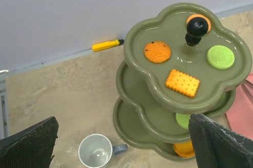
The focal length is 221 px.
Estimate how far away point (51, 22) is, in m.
0.55
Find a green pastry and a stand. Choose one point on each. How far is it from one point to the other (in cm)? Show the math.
Green pastry: at (220, 57), depth ≈ 35.4 cm
Stand: at (225, 34), depth ≈ 37.4 cm
Gap in the image plane ≈ 4.5 cm
Depth gap = 37.4 − 35.4 = 2.0 cm
Total distance = √(gap in the image plane² + depth gap²) = √(4.5² + 2.0²) = 4.9 cm
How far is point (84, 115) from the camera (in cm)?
56.6
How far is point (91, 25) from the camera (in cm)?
60.8
